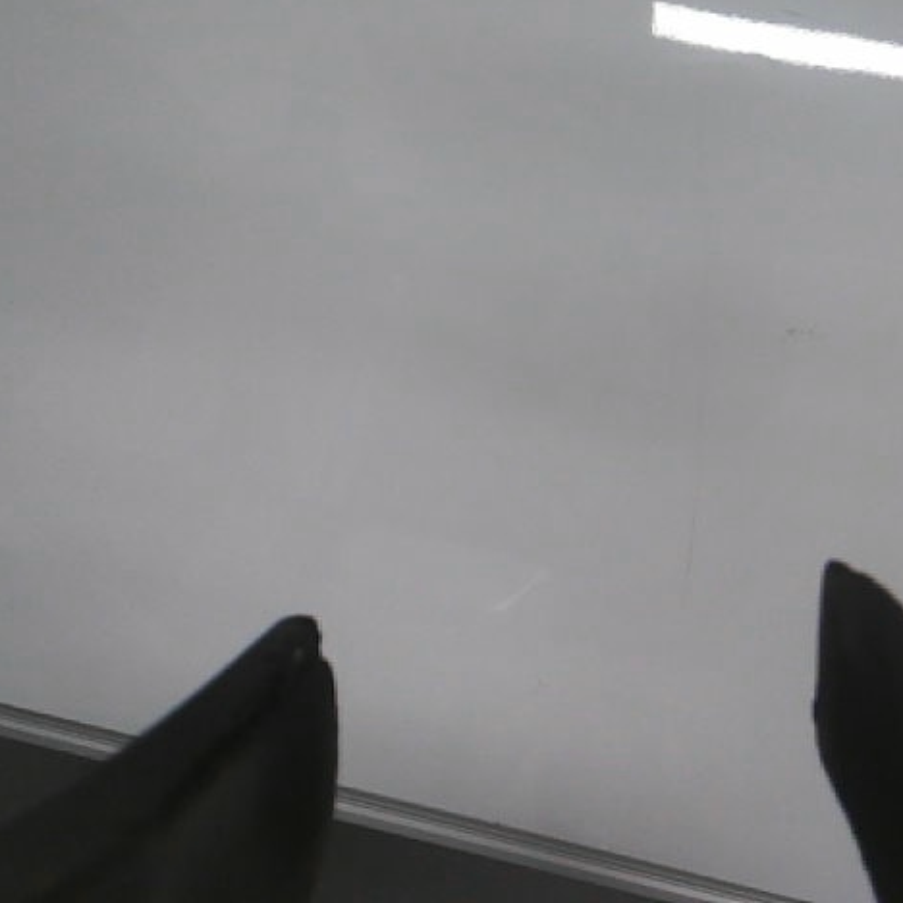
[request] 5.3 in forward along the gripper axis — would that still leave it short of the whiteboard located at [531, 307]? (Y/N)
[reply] Y.
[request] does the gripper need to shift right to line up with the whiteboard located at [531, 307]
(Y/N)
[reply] N.
